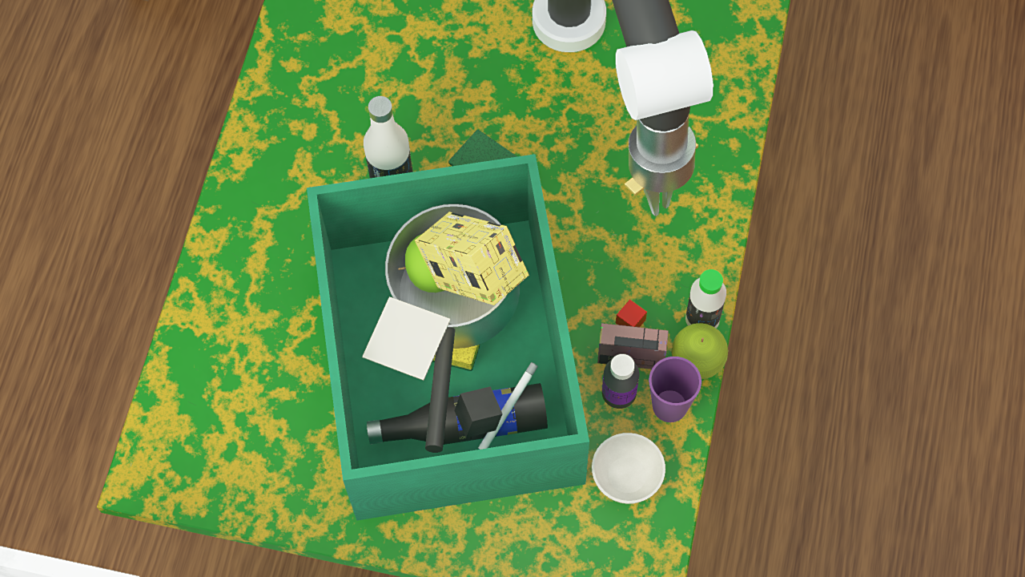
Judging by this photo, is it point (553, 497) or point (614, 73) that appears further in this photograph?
point (614, 73)

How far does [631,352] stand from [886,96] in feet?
4.735

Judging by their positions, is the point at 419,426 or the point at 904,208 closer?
the point at 419,426

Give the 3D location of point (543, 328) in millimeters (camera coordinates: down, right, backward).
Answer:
(55, 42, -2277)

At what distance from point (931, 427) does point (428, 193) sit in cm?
133.3

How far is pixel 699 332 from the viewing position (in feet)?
7.226

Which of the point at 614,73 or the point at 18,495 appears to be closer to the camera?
the point at 614,73

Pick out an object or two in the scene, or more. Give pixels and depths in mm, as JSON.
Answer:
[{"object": "bottle", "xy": [620, 381], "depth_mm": 2160}]

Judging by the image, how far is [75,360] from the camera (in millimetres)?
3215

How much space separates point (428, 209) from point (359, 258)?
0.169 meters

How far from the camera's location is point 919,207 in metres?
3.324

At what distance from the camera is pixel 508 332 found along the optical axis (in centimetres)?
227.5

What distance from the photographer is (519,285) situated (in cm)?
224.4

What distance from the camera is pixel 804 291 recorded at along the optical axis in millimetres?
3254

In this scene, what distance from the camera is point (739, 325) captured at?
3.226 meters

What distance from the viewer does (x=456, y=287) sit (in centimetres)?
215.2

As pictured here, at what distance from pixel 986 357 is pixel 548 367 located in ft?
4.156

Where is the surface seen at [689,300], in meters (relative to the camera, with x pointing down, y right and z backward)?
(0.015, 0.234, -2.220)
